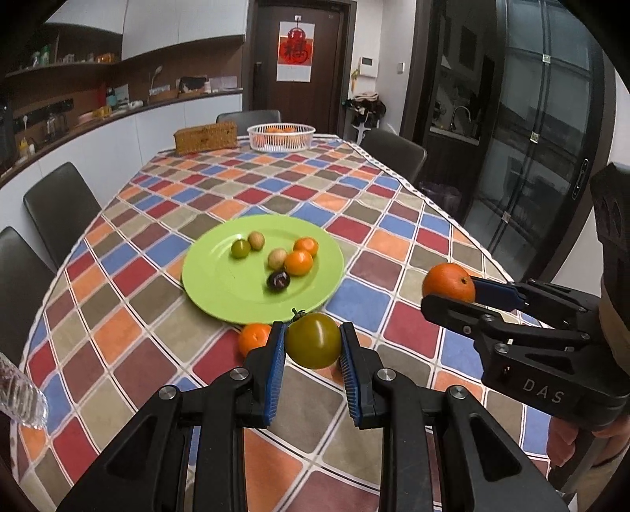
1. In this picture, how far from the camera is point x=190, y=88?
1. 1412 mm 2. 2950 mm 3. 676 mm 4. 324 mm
1
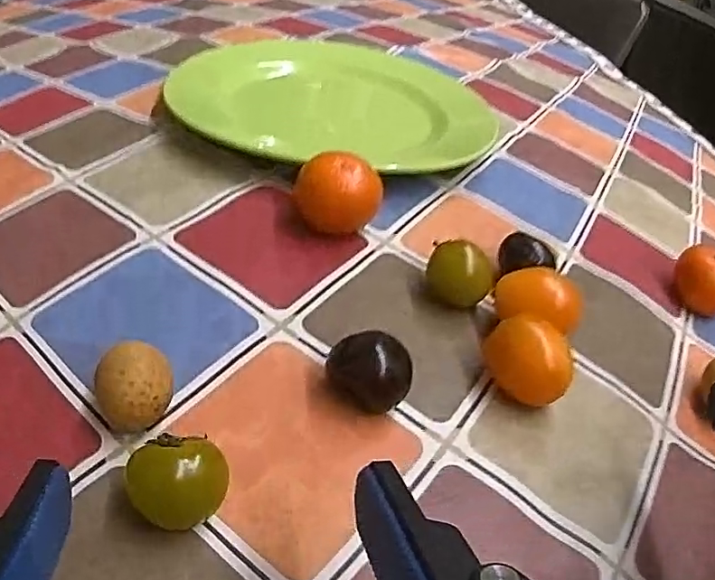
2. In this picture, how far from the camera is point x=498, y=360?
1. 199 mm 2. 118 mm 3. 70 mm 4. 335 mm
1
